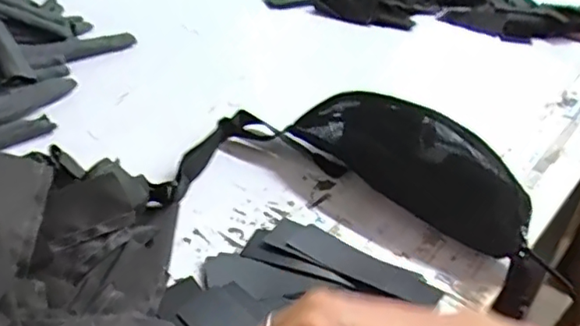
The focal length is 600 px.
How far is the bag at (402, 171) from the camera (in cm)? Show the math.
Edge pixels: (311, 108), (522, 243)
Actual size ≈ 26.7 cm
Size in pixels = √((522 - 311)² + (243 - 108)²) = 250 px
Distance from the camera = focal length · actual size / size in pixels = 600 · 26.7 / 250 = 64.1 cm
